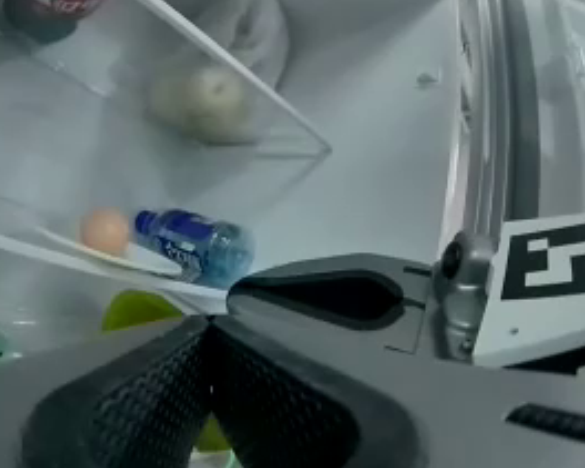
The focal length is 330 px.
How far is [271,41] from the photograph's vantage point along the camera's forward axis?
0.41 metres

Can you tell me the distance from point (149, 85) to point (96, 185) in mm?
175

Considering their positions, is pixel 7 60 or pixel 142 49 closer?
pixel 7 60

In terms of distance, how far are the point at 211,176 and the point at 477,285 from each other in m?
0.44

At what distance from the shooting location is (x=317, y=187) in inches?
16.45

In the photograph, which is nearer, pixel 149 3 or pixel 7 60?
pixel 149 3

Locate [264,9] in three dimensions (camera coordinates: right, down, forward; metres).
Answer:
(-0.027, -0.298, 0.383)

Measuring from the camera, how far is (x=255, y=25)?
1.281 feet

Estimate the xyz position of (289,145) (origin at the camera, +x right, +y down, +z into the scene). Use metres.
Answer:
(-0.002, -0.121, 0.451)

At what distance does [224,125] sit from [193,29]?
0.22 m

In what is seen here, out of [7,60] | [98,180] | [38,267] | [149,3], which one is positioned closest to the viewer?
[149,3]

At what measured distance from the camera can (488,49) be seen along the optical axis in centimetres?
33.7

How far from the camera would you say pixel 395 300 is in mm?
181

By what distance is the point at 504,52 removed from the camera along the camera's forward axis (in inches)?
12.75

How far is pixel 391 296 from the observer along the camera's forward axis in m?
0.18

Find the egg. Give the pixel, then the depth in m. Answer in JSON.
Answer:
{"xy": [105, 231], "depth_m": 0.245}

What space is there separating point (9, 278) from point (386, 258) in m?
0.46

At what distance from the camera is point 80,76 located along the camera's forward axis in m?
0.38
